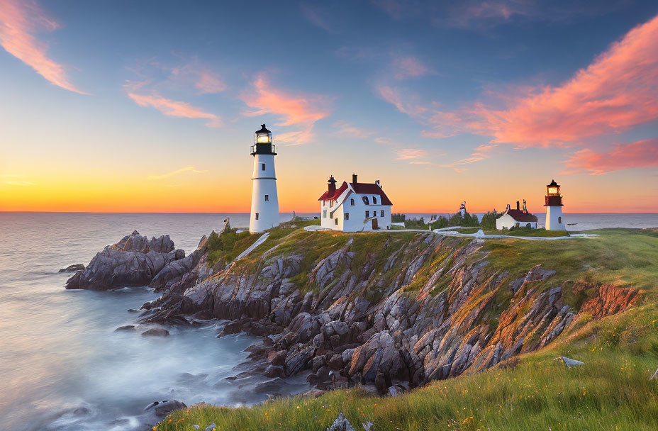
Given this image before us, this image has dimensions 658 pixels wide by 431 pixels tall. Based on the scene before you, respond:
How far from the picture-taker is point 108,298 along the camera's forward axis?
50.3m

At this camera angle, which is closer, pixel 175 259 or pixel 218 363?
pixel 218 363

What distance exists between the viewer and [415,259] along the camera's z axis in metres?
36.3

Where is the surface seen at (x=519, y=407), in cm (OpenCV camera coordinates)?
(386, 391, 688)

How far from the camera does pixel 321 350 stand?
27266 millimetres

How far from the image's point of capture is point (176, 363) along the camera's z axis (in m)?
29.3

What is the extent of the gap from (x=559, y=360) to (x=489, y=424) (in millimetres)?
5776

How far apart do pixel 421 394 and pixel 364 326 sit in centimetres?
2084

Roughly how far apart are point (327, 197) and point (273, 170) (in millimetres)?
11073

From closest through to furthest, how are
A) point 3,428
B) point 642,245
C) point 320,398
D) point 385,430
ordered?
1. point 385,430
2. point 320,398
3. point 3,428
4. point 642,245

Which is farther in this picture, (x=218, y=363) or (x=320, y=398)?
(x=218, y=363)

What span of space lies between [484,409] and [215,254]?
169 ft

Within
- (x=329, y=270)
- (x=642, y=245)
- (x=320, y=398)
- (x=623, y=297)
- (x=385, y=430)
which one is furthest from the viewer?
(x=329, y=270)

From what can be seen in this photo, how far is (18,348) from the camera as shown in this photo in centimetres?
3350

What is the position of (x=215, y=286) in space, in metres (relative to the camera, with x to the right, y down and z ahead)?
(-14.31, 8.96, 42.66)

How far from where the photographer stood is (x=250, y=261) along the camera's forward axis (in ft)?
148

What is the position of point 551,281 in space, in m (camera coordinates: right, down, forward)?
(13.60, 4.06, 20.75)

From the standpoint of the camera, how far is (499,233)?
4672cm

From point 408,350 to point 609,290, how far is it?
474 inches

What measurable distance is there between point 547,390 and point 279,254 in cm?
3938

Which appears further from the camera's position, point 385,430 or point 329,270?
point 329,270

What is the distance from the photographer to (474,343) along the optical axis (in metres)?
20.2

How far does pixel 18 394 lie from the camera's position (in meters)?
24.7
